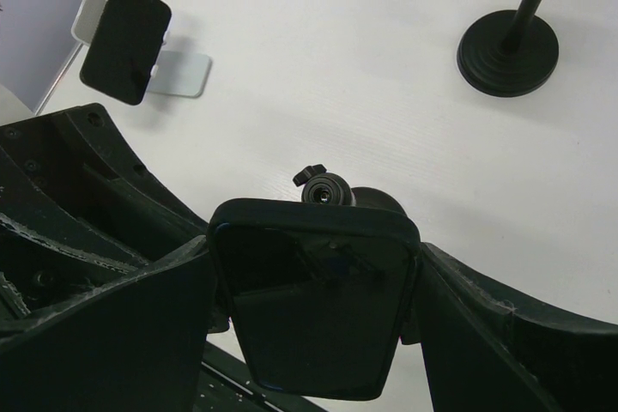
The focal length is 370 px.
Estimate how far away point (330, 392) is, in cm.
16.1
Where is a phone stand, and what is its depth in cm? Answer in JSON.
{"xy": [509, 43], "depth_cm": 42.0}
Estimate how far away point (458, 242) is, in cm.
40.6
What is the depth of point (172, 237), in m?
0.176
